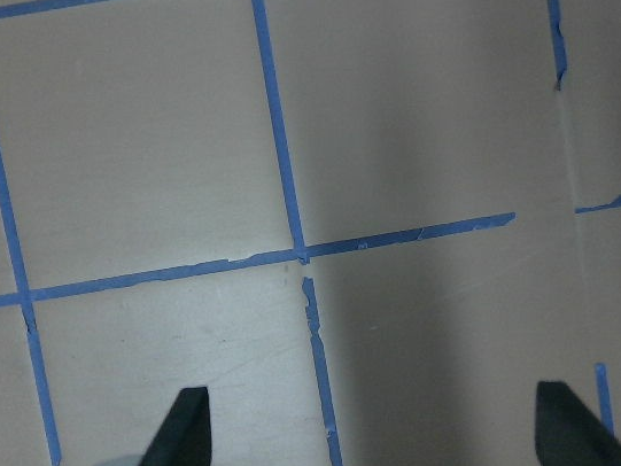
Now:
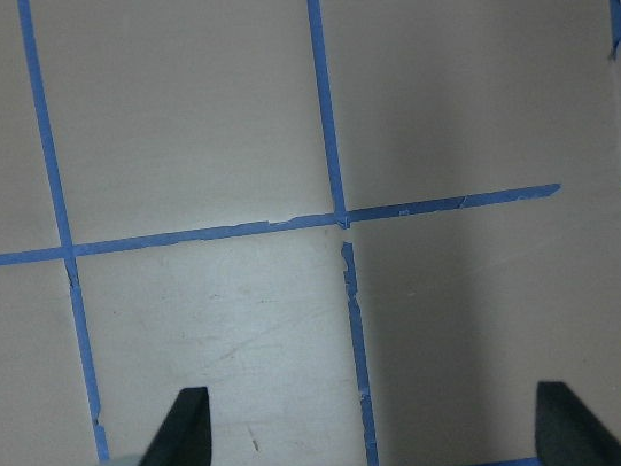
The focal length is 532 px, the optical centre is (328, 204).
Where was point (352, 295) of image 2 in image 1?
[315, 331]
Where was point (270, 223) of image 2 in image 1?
[229, 261]
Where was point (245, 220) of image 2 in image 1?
[204, 259]
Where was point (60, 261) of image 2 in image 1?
[16, 307]
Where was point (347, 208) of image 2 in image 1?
[306, 243]
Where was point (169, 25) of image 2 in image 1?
[122, 68]
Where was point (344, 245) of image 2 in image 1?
[305, 280]
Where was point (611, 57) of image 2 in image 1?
[556, 88]
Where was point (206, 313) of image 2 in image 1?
[167, 355]
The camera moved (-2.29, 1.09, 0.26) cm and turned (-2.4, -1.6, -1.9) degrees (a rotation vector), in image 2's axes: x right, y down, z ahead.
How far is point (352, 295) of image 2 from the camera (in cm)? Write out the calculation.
Same point in image 1: (315, 331)
Lens distortion: small
With the camera's turn undone = (315, 331) rotated by (2.4, 1.6, 1.9) degrees = (326, 307)
Shift in x = 326 - 352 = -26 px
Pixels from centre = 326 - 328 = -2 px
Depth = (focal length * move right - pixels from centre * move ahead) / shift = (532 * (-2.29) - (-2) * 0.26) / (-26) = (-1218.28 - (-0.52)) / (-26) = -1217.76 / (-26) = 46.8 cm
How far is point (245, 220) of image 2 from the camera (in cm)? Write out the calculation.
Same point in image 1: (204, 259)
Lens distortion: small
With the camera's turn undone = (204, 259) rotated by (2.4, 1.6, 1.9) degrees = (219, 232)
Shift in x = 219 - 245 = -26 px
Pixels from centre = 219 - 328 = -109 px
Depth = (focal length * move right - pixels from centre * move ahead) / shift = (532 * (-2.29) - (-109) * 0.26) / (-26) = (-1218.28 - (-28.34)) / (-26) = -1189.94 / (-26) = 45.8 cm
